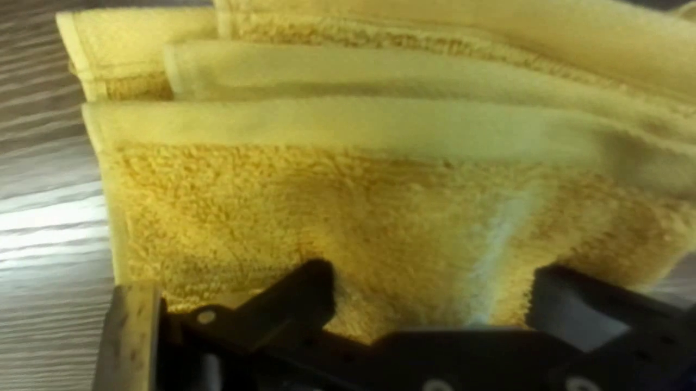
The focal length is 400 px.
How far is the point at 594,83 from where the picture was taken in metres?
0.116

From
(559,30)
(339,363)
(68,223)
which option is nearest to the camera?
(339,363)

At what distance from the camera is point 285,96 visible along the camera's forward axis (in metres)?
0.116

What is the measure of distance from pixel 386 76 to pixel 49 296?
0.518 feet

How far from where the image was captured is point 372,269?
13.3cm

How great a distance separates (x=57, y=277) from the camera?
0.512 ft

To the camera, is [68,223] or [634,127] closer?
[634,127]

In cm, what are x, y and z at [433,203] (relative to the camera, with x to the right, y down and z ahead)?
(2.6, 0.2, 12.4)

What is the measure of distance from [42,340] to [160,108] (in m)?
0.129

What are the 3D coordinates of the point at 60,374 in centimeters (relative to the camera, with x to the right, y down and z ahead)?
(-12.9, 8.1, 18.0)

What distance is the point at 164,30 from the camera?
113 mm

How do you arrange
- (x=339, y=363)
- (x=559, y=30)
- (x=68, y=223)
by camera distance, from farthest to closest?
(x=68, y=223), (x=559, y=30), (x=339, y=363)

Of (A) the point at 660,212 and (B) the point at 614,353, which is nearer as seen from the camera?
(B) the point at 614,353

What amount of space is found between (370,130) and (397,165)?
0.045ft

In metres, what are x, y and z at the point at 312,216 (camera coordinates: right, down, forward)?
(-0.012, 0.007, 0.129)

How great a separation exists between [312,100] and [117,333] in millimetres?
76

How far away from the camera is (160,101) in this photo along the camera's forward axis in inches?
4.60

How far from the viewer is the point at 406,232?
5.02 inches

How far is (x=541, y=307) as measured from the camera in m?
0.128

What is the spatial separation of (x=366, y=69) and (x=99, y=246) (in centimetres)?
11.6

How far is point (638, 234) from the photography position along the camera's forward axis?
0.125m

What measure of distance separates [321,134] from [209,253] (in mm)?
54
